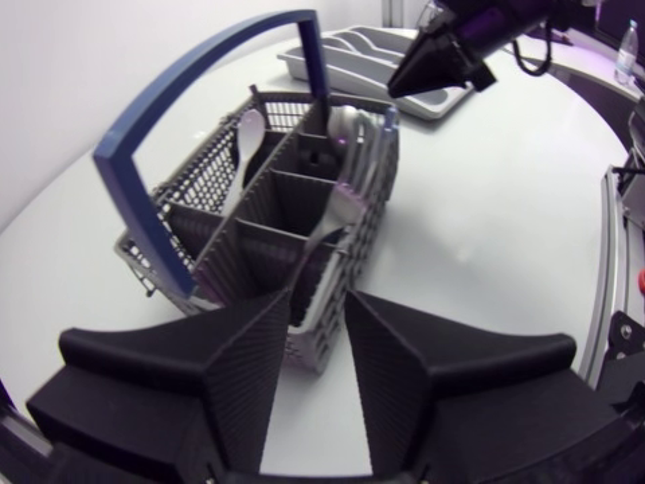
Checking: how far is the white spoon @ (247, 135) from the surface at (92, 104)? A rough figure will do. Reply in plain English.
Roughly 21 in in a straight line.
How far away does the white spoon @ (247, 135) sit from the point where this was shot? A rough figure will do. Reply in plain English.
Roughly 10 in from the viewpoint.
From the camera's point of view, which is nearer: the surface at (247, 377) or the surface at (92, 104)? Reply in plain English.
The surface at (247, 377) is nearer the lens.
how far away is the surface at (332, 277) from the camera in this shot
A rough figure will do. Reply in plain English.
Roughly 7 in.
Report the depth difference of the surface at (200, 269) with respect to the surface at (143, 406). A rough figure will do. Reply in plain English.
6 in.
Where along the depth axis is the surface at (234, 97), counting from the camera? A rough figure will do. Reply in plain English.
21 in from the camera.
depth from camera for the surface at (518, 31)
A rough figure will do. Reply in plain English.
I'd say 7 in.
